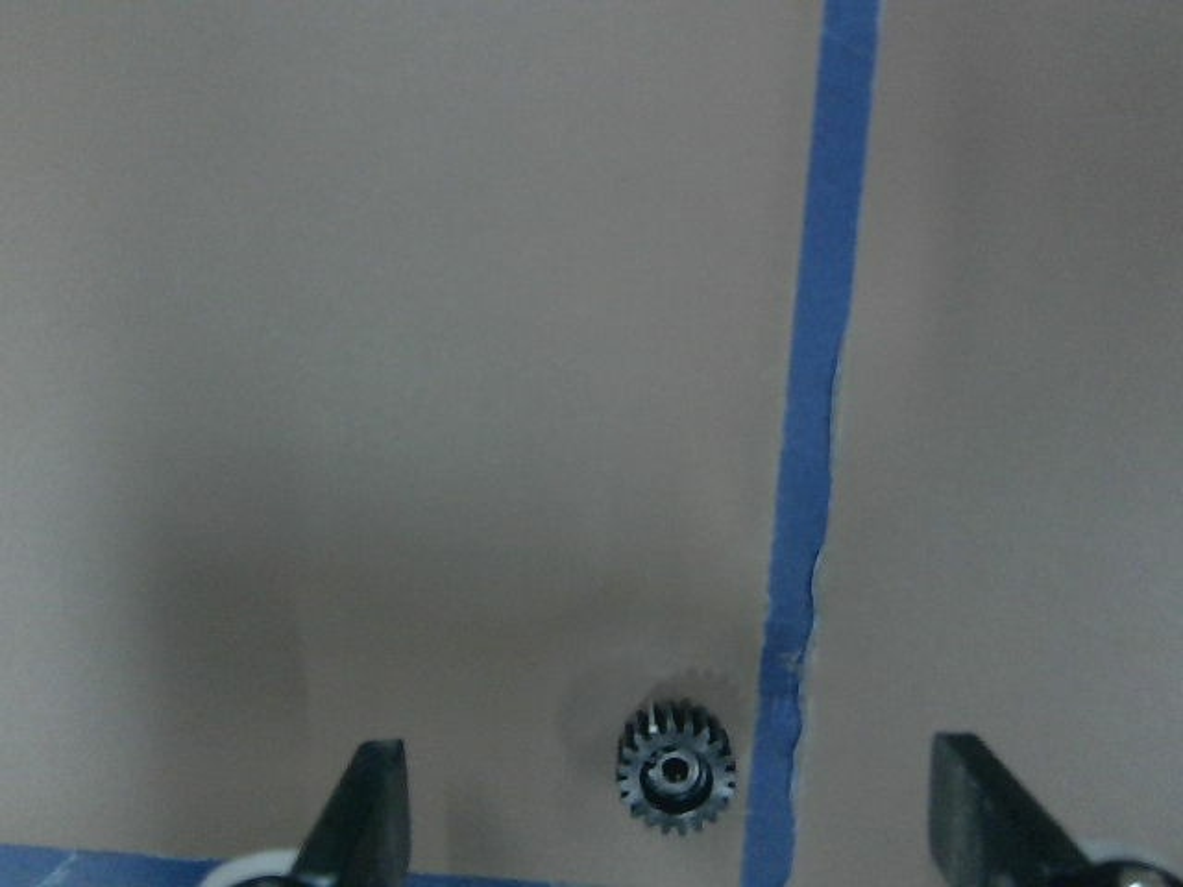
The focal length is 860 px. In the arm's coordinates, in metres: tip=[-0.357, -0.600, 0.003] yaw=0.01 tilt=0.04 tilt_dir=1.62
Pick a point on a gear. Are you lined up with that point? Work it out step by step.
Gear: pixel (675, 765)
Where the gripper would land: (662, 750)
Error right in the image: about 0.002 m
Error up in the image: about -0.003 m
Image right, in the arm's axes = (cos(yaw), sin(yaw)) = (cos(0.01), sin(0.01)) = (1.000, 0.010)
Image up, in the arm's axes = (-sin(yaw), cos(yaw)) = (-0.010, 1.000)
Move = error right * image right + error up * image up = 0.002 * (1.000, 0.010) + (-0.003) * (-0.010, 1.000) = (0.002, -0.003) m
Goal = tip + move = (-0.357, -0.600) + (0.002, -0.003) = (-0.355, -0.603) m
Length of the move = sqrt(0.002^2 + (-0.003)^2) = 0.004 m
Lined up (within 0.02 m)? 0.004 < 0.02, so yes
